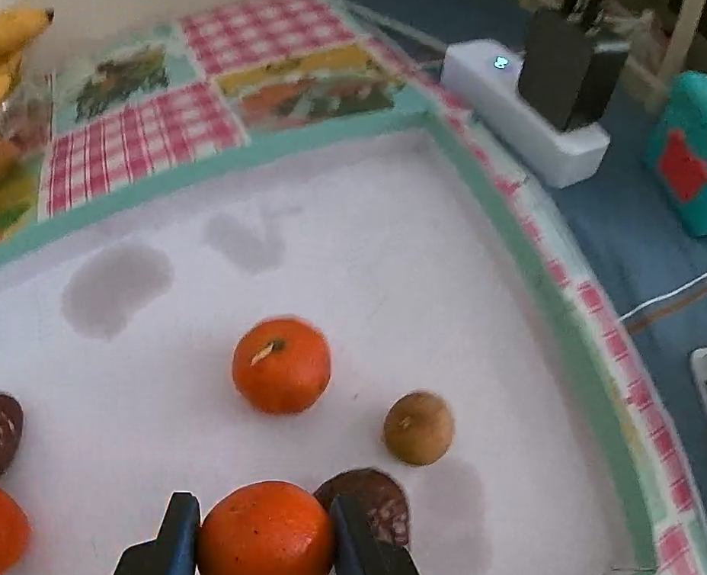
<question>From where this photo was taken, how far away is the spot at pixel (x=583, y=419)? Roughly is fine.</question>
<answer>Roughly 0.17 m</answer>
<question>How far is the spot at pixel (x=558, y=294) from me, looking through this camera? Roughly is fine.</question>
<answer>Roughly 0.18 m</answer>
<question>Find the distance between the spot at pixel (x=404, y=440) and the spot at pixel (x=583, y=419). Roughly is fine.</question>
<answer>Roughly 0.08 m</answer>
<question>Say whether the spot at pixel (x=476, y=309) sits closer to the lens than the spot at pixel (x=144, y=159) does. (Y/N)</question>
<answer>Y</answer>
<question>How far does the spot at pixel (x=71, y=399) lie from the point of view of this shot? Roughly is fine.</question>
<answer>Roughly 0.17 m</answer>
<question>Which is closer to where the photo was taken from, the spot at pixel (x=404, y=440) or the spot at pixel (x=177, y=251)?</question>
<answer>The spot at pixel (x=404, y=440)</answer>
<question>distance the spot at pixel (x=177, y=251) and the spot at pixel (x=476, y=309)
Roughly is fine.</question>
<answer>Roughly 0.14 m</answer>
